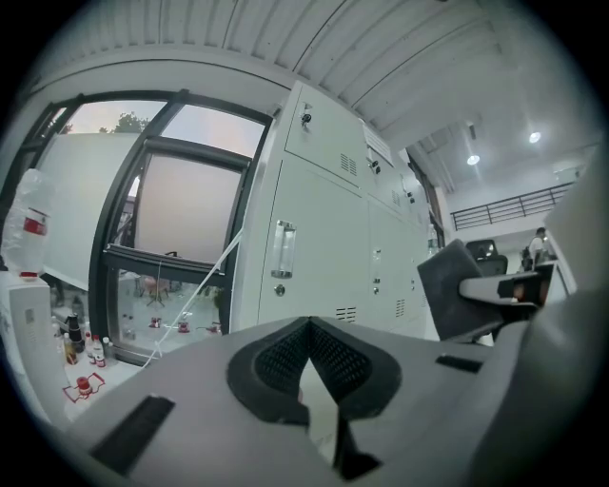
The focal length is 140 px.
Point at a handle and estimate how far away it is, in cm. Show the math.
Location: (284, 243)
Endpoints: (281, 278), (285, 222)
Size in pixels = sqrt((285 - 281)^2 + (278 - 222)^2) = 56 px
Real size ≈ 10.8 cm
Distance = focal length * real size / size in pixels = 140 * 10.8 / 56 = 27.0 cm
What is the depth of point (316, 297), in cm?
29.0
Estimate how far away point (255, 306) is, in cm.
22.8
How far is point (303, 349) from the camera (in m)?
0.094
